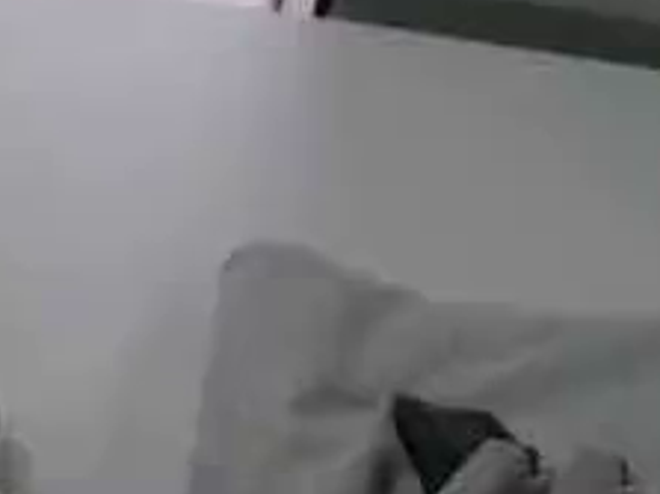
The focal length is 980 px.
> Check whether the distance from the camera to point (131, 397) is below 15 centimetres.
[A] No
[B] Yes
A
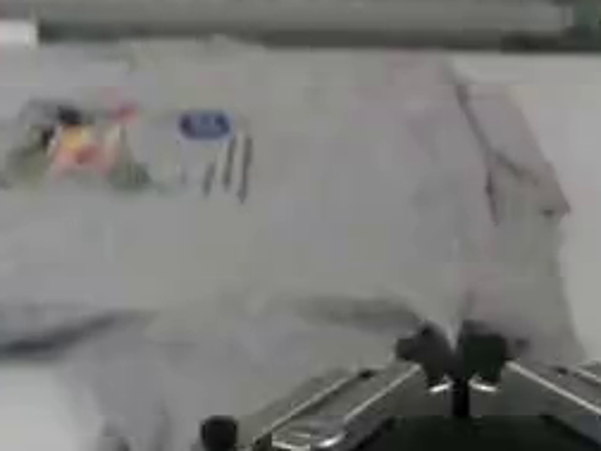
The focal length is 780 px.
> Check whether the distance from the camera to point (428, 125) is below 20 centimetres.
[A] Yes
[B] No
B
